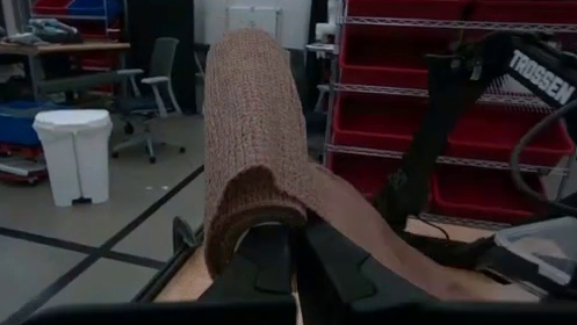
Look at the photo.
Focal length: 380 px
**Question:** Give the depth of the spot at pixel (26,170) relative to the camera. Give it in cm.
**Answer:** Approx. 271.8 centimetres

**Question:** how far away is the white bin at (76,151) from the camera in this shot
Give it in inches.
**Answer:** Approx. 94.0 inches

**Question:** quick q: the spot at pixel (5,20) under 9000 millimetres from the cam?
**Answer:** Yes

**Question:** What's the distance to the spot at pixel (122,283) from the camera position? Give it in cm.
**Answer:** Approx. 183.0 centimetres

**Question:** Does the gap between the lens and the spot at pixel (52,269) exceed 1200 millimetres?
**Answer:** Yes

